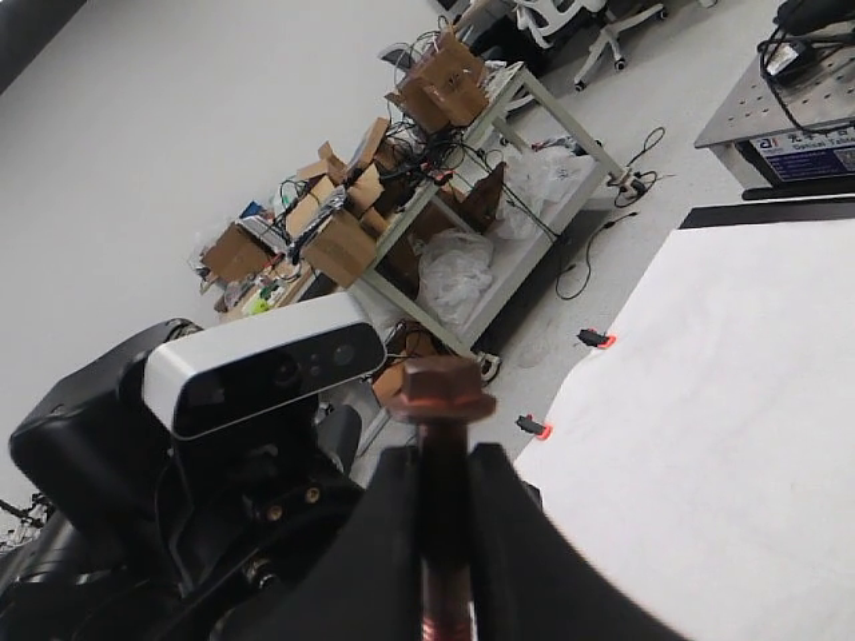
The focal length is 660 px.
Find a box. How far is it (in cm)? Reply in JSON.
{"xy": [235, 257], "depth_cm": 325.9}
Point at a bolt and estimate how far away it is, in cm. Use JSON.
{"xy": [441, 397], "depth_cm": 10.0}
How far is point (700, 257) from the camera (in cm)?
69.2
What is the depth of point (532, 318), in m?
2.556
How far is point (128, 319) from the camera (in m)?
3.639
